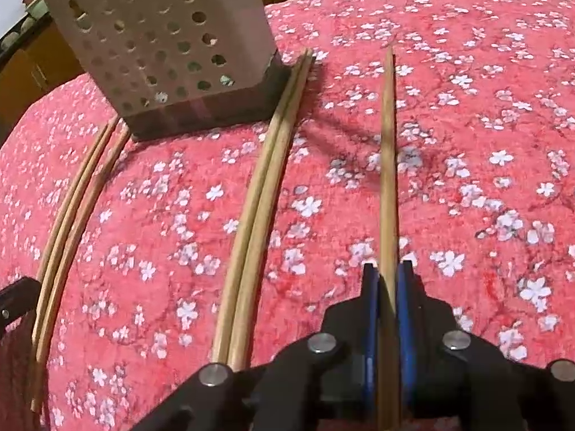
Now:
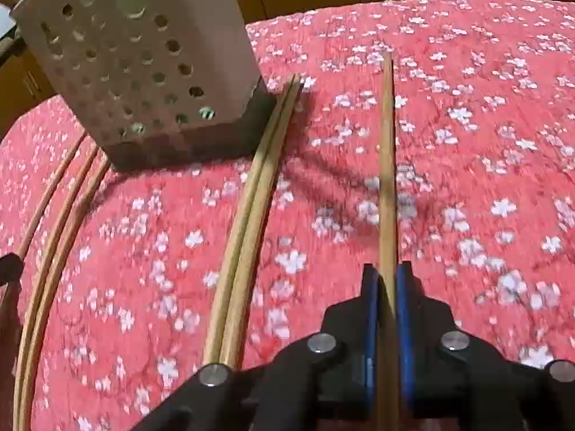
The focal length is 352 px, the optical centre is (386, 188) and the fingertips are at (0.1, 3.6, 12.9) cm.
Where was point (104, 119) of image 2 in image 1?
[127, 89]
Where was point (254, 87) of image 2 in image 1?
[271, 59]
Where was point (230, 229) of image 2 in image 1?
[249, 182]
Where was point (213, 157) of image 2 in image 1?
[232, 123]
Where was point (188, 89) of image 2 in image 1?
[211, 58]
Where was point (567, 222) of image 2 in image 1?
[560, 171]
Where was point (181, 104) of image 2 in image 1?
[204, 72]
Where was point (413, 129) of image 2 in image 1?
[418, 93]
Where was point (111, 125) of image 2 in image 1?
[134, 95]
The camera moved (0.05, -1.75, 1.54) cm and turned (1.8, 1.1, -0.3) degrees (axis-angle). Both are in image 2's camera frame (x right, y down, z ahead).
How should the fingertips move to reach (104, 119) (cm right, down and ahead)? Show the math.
In image 1: (127, 89)
Lens distortion: too large to triangulate
Depth: about 16.1 cm
Right of the camera: about -17.4 cm
Down from the camera: about -4.3 cm
Offset = (right, down, depth) - fingertips = (-17.4, -4.3, 16.1) - (0.1, 3.6, 12.9) = (-17.5, -7.9, 3.2) cm
If I closed now, would that point be between the fingertips? no
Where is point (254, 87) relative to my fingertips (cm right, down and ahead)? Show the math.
In image 1: (271, 59)
Lens distortion: too large to triangulate
Depth: about 19.0 cm
Right of the camera: about -7.7 cm
Down from the camera: about -5.9 cm
Offset = (right, down, depth) - fingertips = (-7.7, -5.9, 19.0) - (0.1, 3.6, 12.9) = (-7.8, -9.5, 6.1) cm
If I closed now, would that point be between the fingertips? no
